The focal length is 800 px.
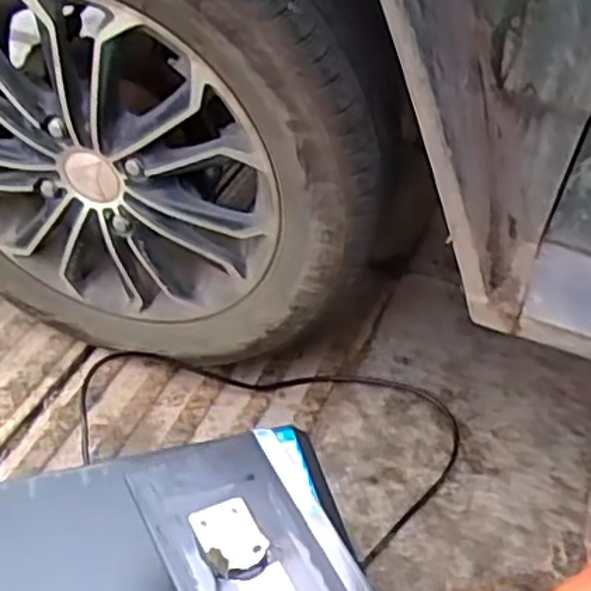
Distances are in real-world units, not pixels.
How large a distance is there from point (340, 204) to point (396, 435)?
33.9 centimetres

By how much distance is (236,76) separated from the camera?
67.6 centimetres

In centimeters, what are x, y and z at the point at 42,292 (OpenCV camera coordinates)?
(-30.9, -0.3, 98.1)

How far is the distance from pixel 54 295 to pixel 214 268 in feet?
0.80

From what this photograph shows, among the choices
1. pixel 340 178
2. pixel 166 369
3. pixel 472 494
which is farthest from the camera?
pixel 166 369

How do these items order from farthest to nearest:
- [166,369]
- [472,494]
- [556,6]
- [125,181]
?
1. [166,369]
2. [472,494]
3. [125,181]
4. [556,6]

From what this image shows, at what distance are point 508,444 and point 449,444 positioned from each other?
73 millimetres

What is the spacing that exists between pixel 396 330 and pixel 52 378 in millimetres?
447

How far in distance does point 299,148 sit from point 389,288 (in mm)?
449

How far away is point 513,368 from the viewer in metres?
1.05

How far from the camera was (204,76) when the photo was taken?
2.288 ft

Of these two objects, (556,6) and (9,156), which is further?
(9,156)

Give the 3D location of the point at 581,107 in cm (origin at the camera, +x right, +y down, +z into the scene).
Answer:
(22.7, -14.9, 64.2)

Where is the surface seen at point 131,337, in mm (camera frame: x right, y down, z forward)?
(-197, 50, 960)

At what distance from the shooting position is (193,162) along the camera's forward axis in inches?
30.02

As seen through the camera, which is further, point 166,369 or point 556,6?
point 166,369

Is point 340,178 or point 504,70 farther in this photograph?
point 340,178

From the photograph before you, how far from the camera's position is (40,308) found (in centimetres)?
99.5

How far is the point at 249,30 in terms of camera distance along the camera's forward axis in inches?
25.31

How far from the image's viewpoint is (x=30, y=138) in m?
0.82

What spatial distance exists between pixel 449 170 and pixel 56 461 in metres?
0.55

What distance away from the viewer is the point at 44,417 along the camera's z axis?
0.94 m

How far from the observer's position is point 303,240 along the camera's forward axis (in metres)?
0.77
